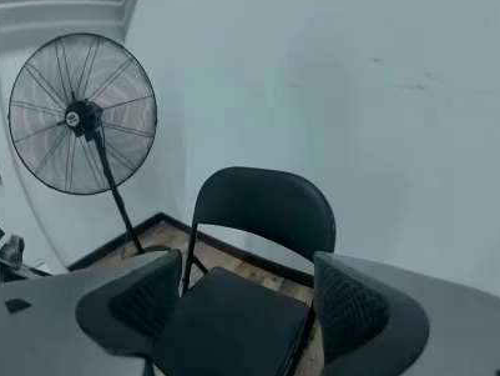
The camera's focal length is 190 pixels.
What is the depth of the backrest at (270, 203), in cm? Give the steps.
True size: about 17.8 cm
Edge pixels: (261, 235), (280, 172)
Apparent size = sqrt((280 - 261)^2 + (235 - 172)^2) = 66 px
Distance = focal length * true size / apparent size = 190 * 17.8 / 66 = 51.2 cm
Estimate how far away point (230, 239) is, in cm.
115.0
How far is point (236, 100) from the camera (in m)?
0.785
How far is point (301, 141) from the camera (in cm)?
68.4
